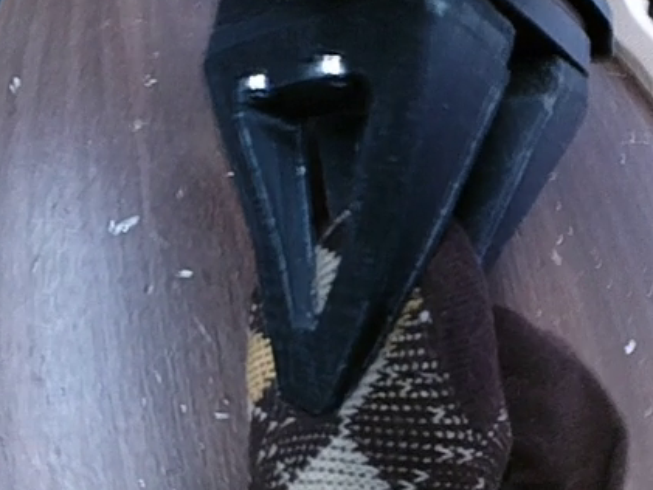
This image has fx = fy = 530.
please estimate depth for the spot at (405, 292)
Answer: About 85 millimetres.
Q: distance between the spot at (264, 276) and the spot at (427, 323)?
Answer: About 31 millimetres.
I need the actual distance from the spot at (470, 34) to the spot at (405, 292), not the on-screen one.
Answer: About 42 millimetres.
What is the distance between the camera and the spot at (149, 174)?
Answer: About 139 millimetres.
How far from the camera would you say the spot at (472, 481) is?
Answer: About 76 millimetres.
